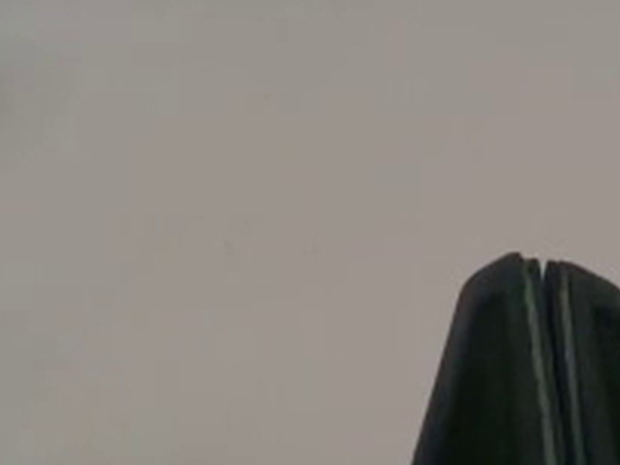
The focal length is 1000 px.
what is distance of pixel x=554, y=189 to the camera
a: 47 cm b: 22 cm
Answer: a
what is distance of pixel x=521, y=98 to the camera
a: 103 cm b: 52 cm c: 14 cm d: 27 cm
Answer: b
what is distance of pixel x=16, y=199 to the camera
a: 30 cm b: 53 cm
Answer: b
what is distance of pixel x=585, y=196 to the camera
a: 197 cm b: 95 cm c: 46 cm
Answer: c
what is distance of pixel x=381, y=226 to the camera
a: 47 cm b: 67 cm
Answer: a
